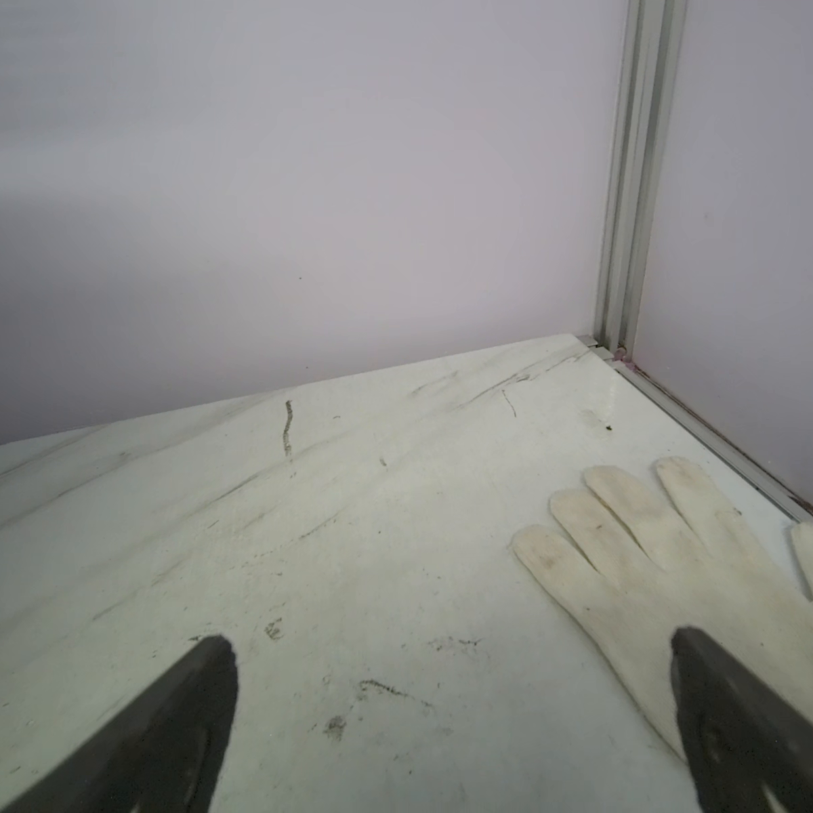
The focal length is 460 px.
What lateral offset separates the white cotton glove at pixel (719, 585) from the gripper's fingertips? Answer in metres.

Estimate: 0.134 metres to the right.

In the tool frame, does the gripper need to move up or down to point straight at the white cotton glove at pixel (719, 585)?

Move down.

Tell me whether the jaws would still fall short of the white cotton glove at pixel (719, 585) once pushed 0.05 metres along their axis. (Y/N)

Y

